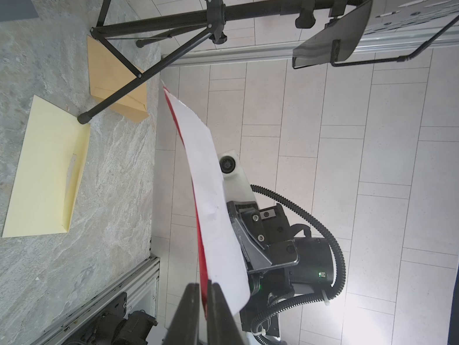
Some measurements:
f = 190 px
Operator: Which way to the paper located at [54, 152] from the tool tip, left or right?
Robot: The answer is left.
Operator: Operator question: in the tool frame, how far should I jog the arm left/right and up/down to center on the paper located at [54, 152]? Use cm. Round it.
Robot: It's 28 cm left and 3 cm down in the gripper's frame.
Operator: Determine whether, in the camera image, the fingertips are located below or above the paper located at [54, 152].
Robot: The fingertips appear below the paper located at [54, 152] in the camera image.
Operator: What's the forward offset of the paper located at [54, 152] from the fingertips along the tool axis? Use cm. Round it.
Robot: That'd be 28 cm.
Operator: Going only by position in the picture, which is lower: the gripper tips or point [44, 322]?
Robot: In the picture, point [44, 322] appears lower than the gripper tips.
